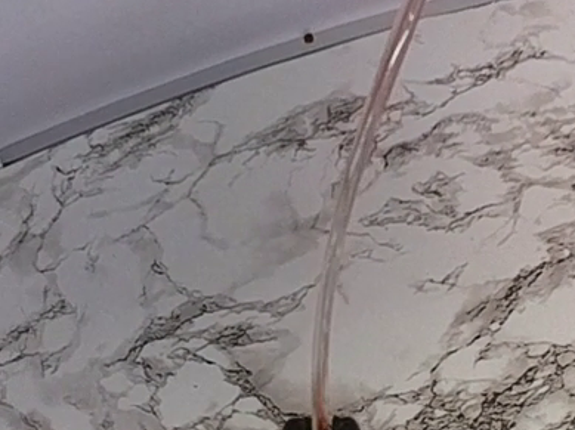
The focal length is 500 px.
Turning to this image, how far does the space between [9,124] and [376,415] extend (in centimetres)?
43.6

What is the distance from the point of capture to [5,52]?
14.87 inches

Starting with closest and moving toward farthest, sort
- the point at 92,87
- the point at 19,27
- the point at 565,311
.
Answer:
the point at 565,311
the point at 19,27
the point at 92,87

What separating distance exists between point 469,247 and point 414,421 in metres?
0.112

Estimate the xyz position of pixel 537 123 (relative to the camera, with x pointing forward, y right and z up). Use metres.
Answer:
(0.318, 0.176, 0.063)

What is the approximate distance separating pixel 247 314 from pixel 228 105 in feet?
0.565

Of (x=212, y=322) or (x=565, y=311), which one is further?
(x=212, y=322)

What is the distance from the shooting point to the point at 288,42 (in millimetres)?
414

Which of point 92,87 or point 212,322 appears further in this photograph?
point 92,87

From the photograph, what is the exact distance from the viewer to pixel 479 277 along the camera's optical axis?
0.948 ft

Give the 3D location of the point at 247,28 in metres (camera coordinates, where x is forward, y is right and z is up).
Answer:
(0.414, -0.036, 0.161)

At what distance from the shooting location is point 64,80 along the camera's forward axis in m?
0.424

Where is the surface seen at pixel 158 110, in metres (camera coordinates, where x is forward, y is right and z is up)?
(0.417, -0.112, 0.089)

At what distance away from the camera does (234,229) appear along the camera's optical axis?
0.348 m

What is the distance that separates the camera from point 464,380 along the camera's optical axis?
0.267m

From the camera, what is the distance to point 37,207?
1.344 feet

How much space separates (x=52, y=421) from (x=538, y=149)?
15.70 inches

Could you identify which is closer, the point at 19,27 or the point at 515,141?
the point at 515,141

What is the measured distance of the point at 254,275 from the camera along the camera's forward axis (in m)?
0.330

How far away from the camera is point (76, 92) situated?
1.446ft

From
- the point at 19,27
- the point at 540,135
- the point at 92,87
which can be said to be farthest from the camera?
the point at 92,87

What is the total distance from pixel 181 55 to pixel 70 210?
0.168 metres

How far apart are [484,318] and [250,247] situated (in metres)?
0.159
